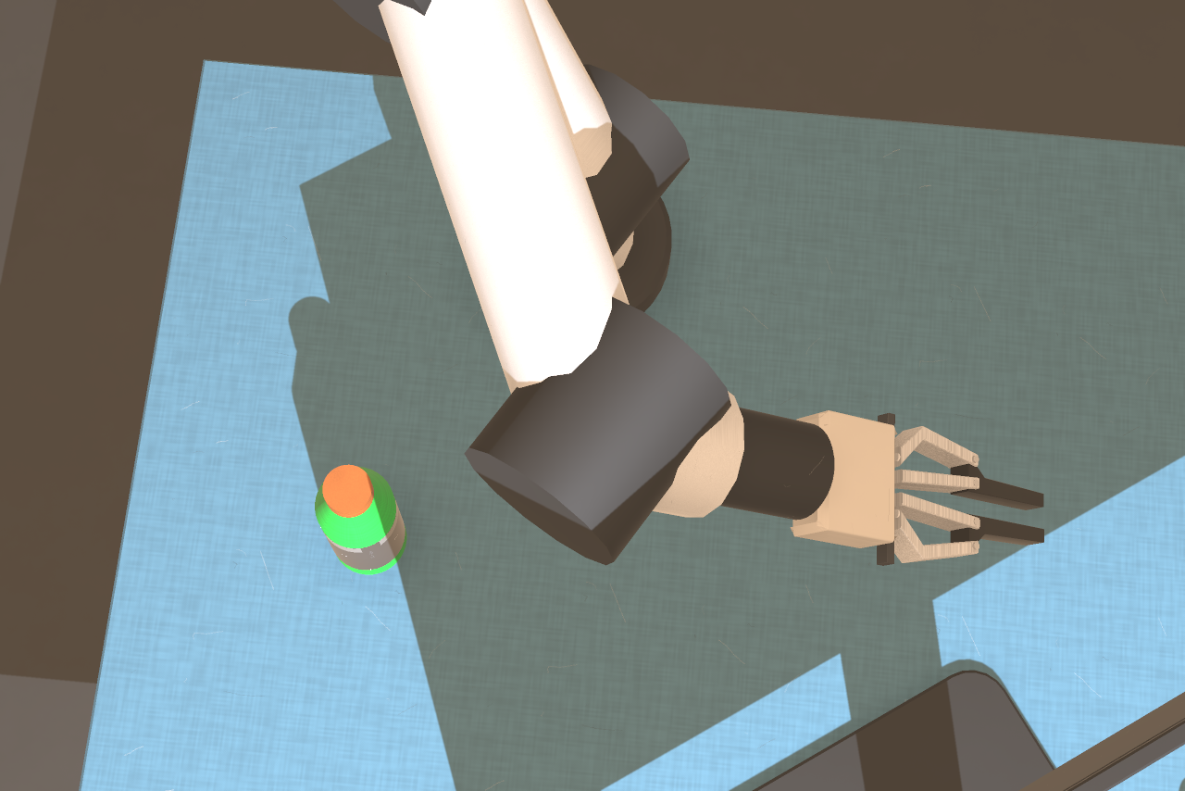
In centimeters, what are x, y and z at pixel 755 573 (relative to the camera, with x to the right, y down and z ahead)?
(11.0, 12.0, 127.7)

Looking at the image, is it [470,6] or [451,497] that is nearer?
[470,6]

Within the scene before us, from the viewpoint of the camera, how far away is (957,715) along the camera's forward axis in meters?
1.239

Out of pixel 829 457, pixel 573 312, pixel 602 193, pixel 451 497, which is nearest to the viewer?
pixel 573 312

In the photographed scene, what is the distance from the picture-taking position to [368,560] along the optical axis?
4.050 ft

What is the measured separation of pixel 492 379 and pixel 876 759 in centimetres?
36.3

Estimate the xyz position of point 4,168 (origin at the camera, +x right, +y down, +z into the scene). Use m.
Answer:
(-0.663, -0.256, 2.145)

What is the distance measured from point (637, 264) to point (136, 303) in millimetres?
956

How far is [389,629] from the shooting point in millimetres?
1263

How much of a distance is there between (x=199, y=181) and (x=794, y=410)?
0.453 m

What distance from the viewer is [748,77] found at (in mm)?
2187

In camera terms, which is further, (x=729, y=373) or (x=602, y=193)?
(x=729, y=373)

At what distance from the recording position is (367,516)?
46.11 inches

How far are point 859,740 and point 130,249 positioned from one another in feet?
3.882

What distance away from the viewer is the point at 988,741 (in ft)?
4.051

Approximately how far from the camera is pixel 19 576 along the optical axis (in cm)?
200.6

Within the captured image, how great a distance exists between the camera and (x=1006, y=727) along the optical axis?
4.060 ft
